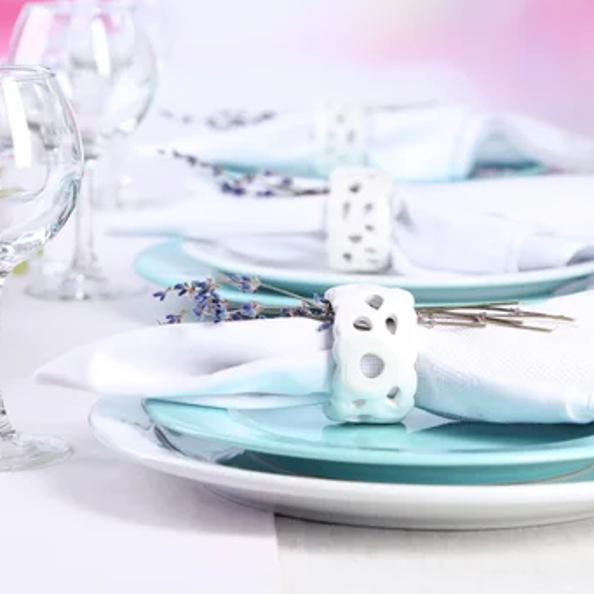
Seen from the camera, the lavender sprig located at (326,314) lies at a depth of 0.91 m.
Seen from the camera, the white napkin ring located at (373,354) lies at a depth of 0.88 m.
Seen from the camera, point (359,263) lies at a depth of 1.18 m.
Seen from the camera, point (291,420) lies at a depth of 0.90 m.
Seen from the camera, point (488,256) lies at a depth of 1.16 m.
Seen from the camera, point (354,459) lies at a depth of 0.84 m.
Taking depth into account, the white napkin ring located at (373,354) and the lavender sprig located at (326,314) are 0.03 m apart.
